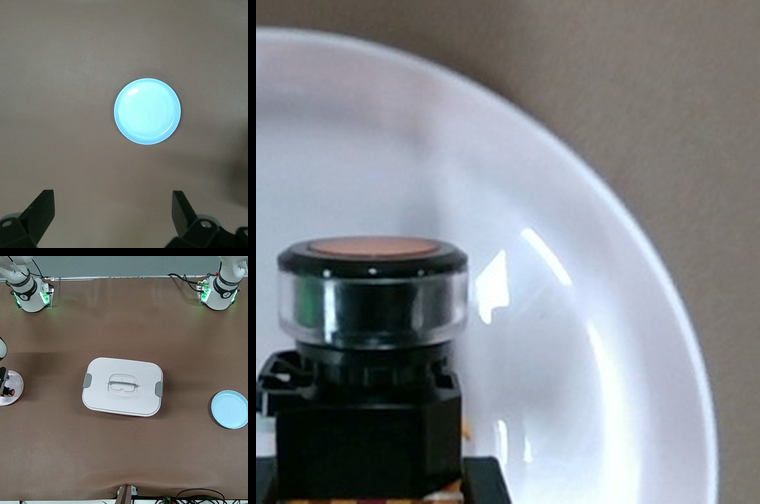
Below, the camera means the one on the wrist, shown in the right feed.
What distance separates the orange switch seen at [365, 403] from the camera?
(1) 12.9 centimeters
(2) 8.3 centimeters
1

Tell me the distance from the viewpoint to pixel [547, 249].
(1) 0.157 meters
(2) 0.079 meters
1

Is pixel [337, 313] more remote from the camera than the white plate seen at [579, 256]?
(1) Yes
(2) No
2

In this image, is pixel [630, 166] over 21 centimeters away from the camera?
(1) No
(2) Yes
1

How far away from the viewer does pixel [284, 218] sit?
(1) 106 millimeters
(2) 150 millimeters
2

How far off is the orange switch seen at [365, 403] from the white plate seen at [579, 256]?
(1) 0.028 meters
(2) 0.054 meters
2

